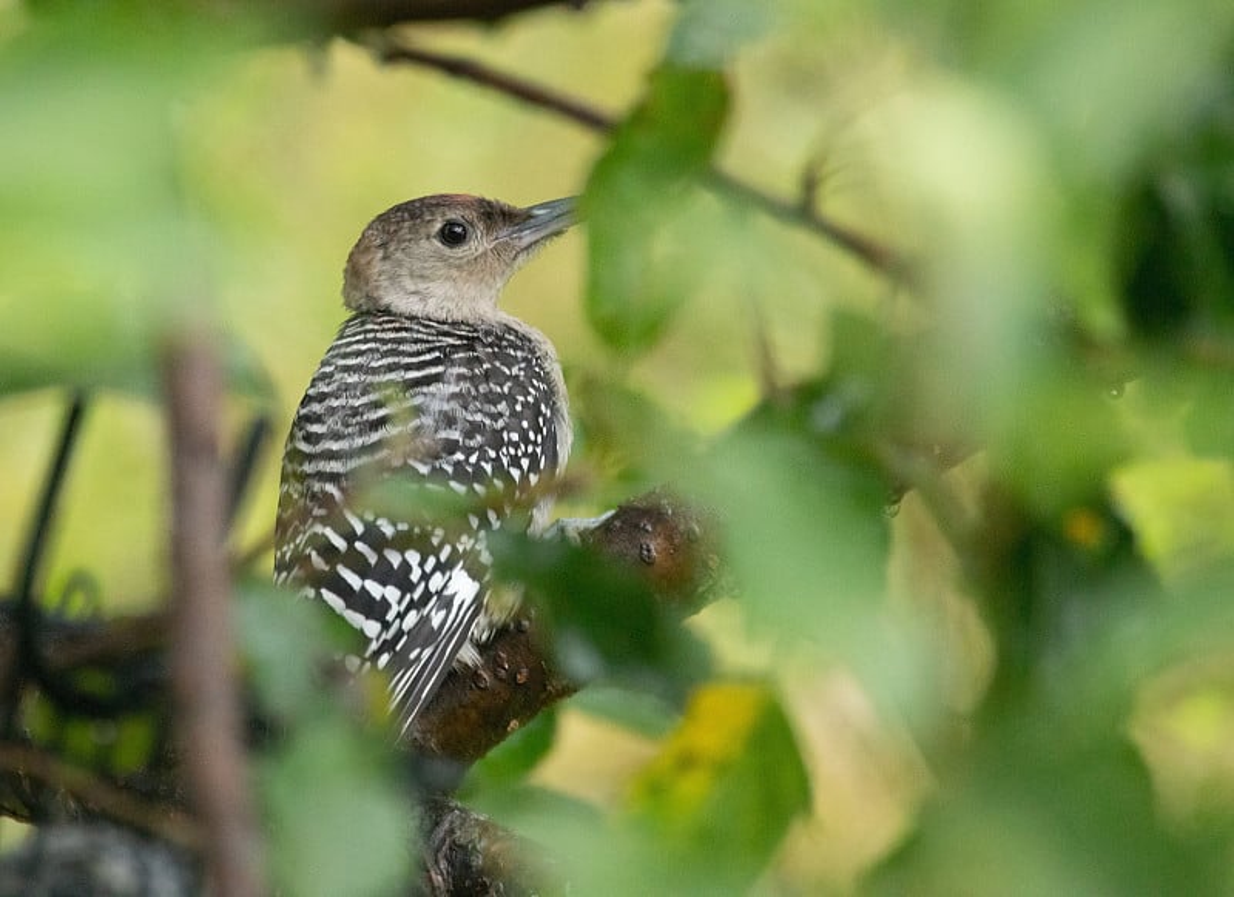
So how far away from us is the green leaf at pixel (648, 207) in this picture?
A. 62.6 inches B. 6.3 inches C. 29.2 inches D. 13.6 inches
C
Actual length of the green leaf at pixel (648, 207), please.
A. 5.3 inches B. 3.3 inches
B
